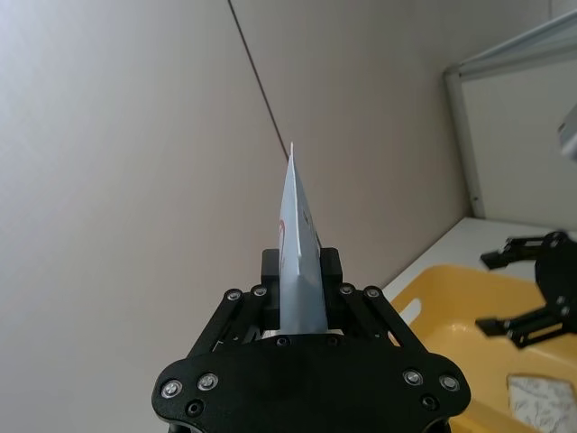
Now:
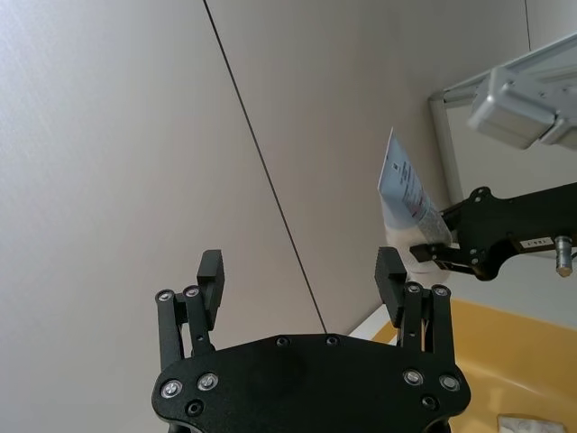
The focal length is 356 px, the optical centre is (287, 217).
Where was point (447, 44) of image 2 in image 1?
[463, 16]
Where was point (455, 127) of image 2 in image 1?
[470, 100]
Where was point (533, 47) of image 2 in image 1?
[553, 14]
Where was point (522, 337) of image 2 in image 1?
[532, 302]
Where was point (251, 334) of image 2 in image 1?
hidden
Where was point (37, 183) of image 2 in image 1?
[74, 160]
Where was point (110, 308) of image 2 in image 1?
[142, 276]
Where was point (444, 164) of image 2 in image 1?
[459, 138]
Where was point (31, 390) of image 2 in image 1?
[77, 348]
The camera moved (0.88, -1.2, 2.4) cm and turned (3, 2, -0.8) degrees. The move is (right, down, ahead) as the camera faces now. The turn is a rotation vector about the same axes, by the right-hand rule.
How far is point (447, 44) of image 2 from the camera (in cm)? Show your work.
In image 1: (463, 16)
Lens distortion: small
Without the rotation = (463, 16) rotated by (-3, -2, 0.8) degrees = (446, 45)
Parallax in x = 446 − 447 = -1 px, too small to triangulate
Depth by eye ≈ 76.5 cm
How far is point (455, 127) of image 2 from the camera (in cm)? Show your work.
In image 1: (470, 100)
Lens distortion: small
Without the rotation = (470, 100) rotated by (-3, -2, 0.8) degrees = (453, 124)
Parallax in y = 124 − 127 = -3 px, too small to triangulate
Depth by eye ≈ 72.3 cm
